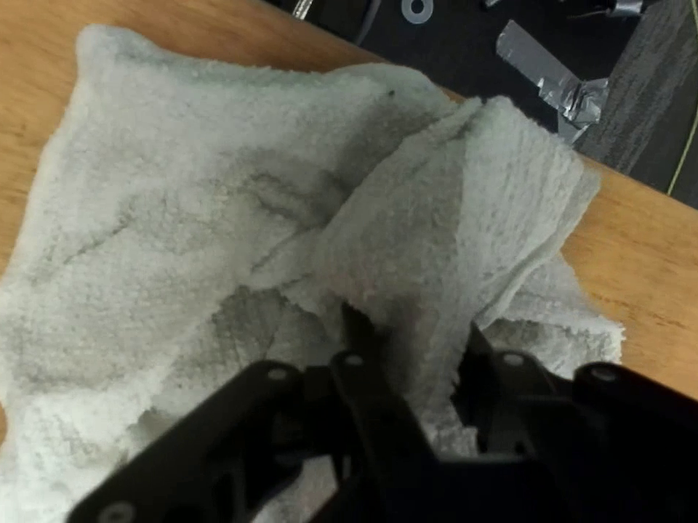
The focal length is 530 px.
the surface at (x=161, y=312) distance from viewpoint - 0.168 meters
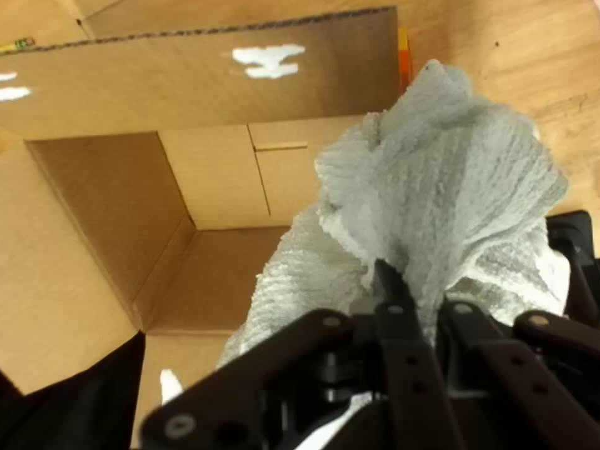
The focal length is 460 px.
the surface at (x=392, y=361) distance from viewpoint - 0.096 meters
